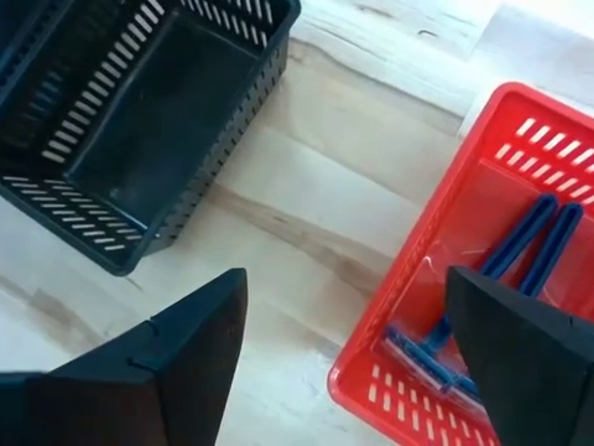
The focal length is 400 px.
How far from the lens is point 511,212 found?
0.208 meters

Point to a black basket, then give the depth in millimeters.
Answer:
[135,124], 253 millimeters

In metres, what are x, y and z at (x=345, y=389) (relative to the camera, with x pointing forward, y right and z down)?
(0.162, 0.020, 0.067)

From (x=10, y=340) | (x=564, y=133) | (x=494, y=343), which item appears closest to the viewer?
(x=494, y=343)

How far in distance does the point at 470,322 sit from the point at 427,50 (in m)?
0.185

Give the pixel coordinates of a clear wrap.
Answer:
[512, 257]

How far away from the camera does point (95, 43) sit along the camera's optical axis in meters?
0.233

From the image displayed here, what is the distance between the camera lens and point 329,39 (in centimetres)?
24.2

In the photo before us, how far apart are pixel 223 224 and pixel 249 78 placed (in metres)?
0.085

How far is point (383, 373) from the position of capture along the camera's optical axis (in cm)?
20.0

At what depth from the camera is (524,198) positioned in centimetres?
20.8

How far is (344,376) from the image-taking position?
6.52 inches

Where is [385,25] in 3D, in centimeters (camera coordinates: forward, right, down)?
(23.7, 5.3, -11.8)

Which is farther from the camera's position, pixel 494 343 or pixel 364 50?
pixel 364 50

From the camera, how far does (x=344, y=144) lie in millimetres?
231

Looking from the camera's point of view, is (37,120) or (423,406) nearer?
(423,406)

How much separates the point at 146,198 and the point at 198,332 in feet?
0.615

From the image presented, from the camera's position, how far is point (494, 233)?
20.8cm
